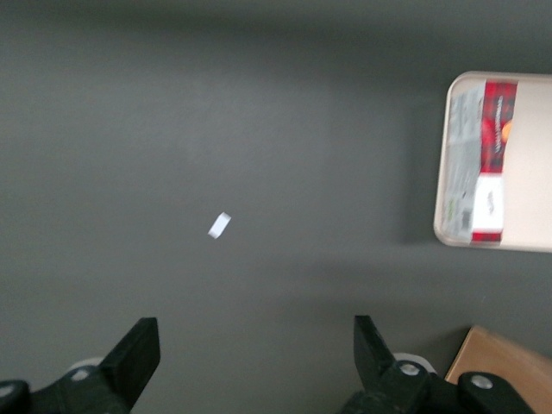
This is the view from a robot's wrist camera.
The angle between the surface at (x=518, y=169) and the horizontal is 0 deg.
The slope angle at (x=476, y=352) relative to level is 90 deg.
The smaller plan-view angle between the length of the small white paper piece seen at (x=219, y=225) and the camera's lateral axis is 56 deg.
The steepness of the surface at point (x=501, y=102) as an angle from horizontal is 13 deg.
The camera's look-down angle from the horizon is 85 deg.
